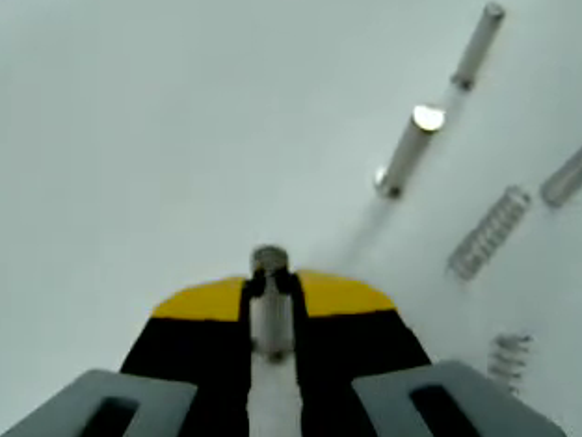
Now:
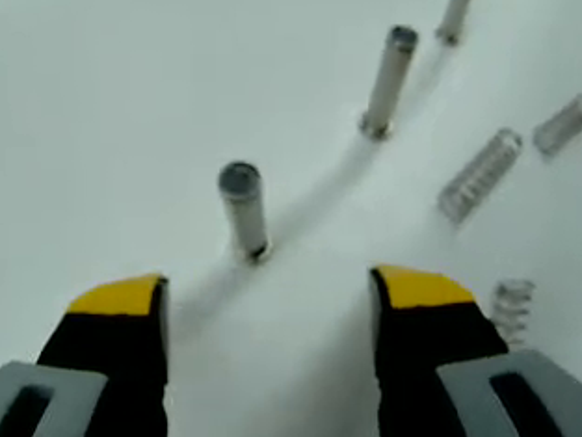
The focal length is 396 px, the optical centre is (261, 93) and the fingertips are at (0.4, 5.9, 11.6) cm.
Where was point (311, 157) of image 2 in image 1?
[328, 216]
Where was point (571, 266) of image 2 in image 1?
[568, 317]
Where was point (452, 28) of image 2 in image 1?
[468, 75]
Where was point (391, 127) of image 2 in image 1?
[406, 187]
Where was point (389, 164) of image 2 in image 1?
[403, 223]
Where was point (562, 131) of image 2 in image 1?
[569, 181]
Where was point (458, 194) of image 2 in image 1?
[469, 254]
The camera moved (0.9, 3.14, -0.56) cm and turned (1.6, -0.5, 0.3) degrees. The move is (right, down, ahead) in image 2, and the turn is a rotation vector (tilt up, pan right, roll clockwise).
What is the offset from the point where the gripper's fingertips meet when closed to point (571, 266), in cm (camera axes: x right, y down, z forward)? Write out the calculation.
Match in image 1: (568, 317)
Lens distortion: too large to triangulate
Depth ≈ 12.6 cm
Right of the camera ≈ 14.2 cm
Down from the camera ≈ 7.9 cm
From the fingertips = (right, down, depth) - fingertips = (14.2, 7.9, 12.6) - (0.4, 5.9, 11.6) = (13.8, 2.0, 1.0) cm
Between the fingers? no
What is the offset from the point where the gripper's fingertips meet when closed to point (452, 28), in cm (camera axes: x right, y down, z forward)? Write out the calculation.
Match in image 1: (468, 75)
Lens distortion: noticeable, but triangulation still works here
Without the rotation = (468, 75) rotated by (-1.6, 0.5, -0.3) degrees = (472, 85)
Parallax in y = 85 - 28 = 57 px
Pixels from centre = 85 - 93 = -8 px
Depth = (focal length · move down - pixels from centre · move ahead) / parallax = (396 · 3.14 - (-8) · (-0.56)) / 57 = (1243.44 - 4.48) / 57 = 1238.96 / 57 = 21.7 cm
Right of the camera ≈ 11.5 cm
Down from the camera ≈ -3.9 cm
From the fingertips = (right, down, depth) - fingertips = (11.5, -3.9, 21.7) - (0.4, 5.9, 11.6) = (11.1, -9.8, 10.1) cm
Between the fingers? no
